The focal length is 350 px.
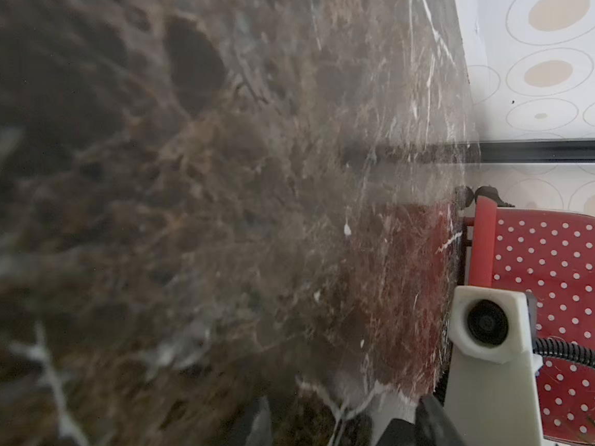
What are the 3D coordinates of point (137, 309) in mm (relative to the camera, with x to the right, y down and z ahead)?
(-28, 15, 67)

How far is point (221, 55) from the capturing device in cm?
7.8

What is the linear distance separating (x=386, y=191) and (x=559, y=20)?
37.2 cm

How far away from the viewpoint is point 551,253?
38.0 cm

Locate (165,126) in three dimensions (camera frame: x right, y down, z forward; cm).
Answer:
(-2.4, -1.7, 6.8)

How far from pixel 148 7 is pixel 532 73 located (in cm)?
54.9

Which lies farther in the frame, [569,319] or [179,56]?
[569,319]

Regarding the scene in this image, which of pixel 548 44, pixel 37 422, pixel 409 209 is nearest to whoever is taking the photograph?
pixel 37 422

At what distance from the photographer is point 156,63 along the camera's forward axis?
0.065 meters

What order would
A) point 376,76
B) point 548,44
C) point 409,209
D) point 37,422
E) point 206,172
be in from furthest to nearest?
point 548,44 > point 409,209 > point 376,76 > point 206,172 > point 37,422

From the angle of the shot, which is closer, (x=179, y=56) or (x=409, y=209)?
(x=179, y=56)

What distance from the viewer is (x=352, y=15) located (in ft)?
0.420

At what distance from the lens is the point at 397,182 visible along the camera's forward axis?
0.191 m

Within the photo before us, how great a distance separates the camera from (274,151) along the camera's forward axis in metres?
0.096

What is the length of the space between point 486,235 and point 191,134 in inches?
17.25

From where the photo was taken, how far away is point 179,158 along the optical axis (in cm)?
7.1

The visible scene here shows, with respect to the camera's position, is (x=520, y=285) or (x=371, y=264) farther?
(x=520, y=285)

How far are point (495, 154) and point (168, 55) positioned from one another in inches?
28.66

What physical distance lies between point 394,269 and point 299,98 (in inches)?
4.97

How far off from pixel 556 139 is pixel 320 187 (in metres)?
0.679

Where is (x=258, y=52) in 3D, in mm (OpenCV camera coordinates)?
(-9, -40, 88)

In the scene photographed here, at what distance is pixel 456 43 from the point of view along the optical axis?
31.9 centimetres

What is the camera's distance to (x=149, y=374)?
7.0 cm
